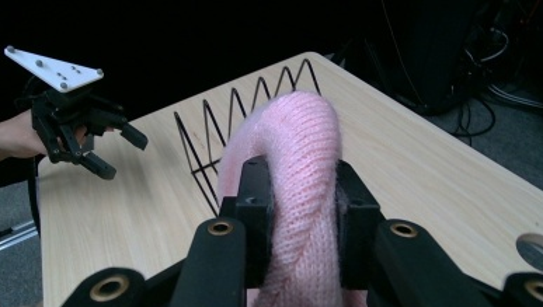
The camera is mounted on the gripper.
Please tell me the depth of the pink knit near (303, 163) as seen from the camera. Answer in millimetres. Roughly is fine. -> 87 mm, roughly.
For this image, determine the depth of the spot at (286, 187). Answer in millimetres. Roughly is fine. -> Somewhere near 86 mm.
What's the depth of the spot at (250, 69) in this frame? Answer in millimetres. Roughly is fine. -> It's 1371 mm away.
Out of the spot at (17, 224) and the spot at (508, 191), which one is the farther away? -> It would be the spot at (17, 224).
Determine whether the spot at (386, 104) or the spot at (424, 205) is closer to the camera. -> The spot at (424, 205) is the nearer one.
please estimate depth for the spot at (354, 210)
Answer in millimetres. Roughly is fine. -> The camera is 75 mm from the spot at (354, 210).
